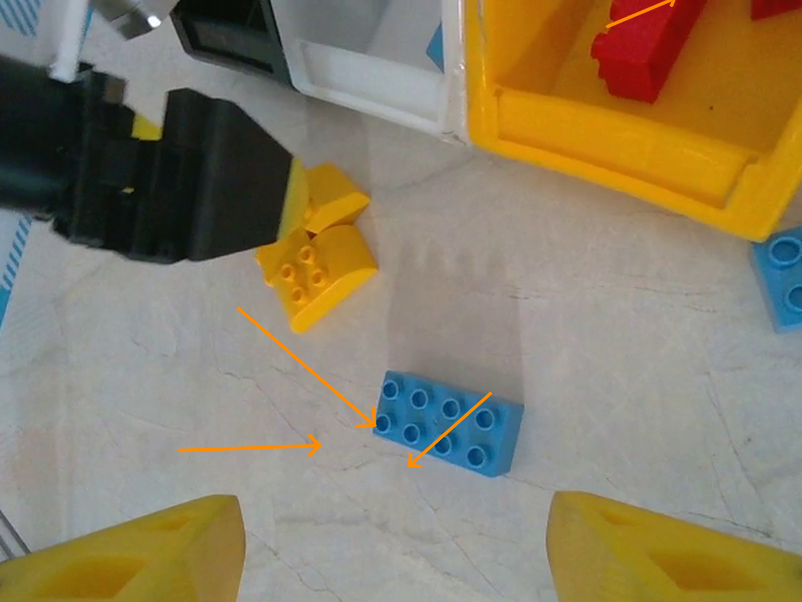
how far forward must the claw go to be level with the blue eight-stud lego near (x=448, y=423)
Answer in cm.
roughly 12.1 cm

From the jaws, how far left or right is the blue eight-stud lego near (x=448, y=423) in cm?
2.6 cm right

